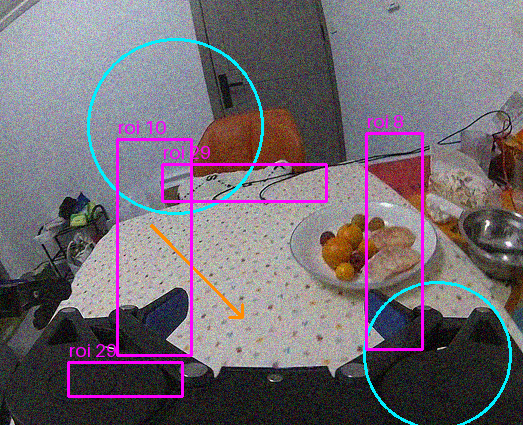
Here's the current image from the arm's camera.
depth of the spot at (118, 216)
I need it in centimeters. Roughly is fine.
Approximately 170 centimeters.

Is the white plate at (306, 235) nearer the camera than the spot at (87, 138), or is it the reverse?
The white plate at (306, 235).

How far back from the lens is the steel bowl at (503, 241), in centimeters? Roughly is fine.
Approximately 29 centimeters.

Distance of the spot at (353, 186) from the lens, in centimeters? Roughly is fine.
Approximately 61 centimeters.

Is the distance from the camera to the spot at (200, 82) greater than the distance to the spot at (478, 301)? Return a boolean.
True

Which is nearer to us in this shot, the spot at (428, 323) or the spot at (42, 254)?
The spot at (428, 323).

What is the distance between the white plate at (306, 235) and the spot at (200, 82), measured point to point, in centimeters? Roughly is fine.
Approximately 165 centimeters.

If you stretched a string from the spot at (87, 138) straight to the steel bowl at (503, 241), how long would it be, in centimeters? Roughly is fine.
Approximately 225 centimeters.

